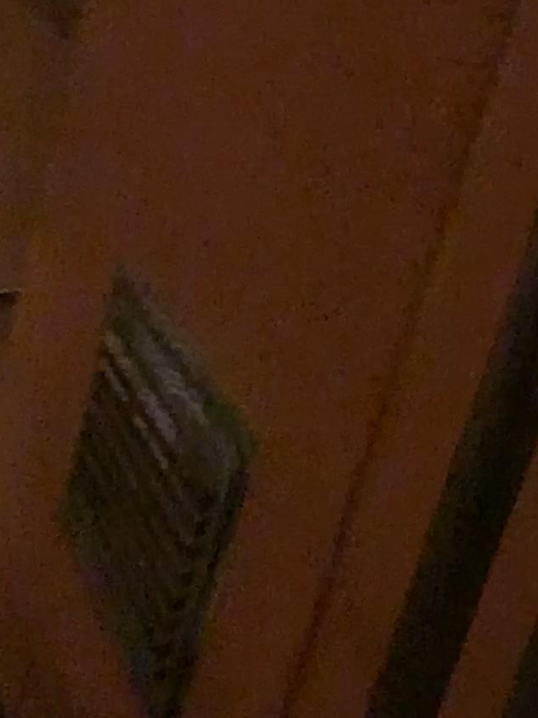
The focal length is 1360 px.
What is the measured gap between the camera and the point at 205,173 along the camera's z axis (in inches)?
60.3

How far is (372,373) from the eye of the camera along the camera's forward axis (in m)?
1.14

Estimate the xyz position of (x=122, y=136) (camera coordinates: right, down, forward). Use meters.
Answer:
(-0.20, -0.30, 1.84)

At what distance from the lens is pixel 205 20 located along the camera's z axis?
62.6 inches

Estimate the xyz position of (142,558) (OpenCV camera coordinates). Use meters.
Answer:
(-0.15, 0.23, 1.56)

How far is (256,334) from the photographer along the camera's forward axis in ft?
4.36

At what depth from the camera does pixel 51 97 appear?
4371mm

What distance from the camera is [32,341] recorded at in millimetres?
2078

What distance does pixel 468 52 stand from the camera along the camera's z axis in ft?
3.47

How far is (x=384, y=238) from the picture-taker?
3.73 feet

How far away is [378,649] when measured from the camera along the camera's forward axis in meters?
1.11

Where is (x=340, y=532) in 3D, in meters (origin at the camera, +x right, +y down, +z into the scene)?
(0.06, 0.15, 1.17)
